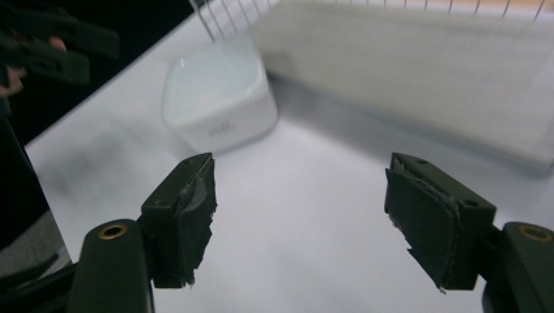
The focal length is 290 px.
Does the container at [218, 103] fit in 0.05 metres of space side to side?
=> no
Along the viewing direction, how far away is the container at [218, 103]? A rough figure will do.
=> 26 centimetres
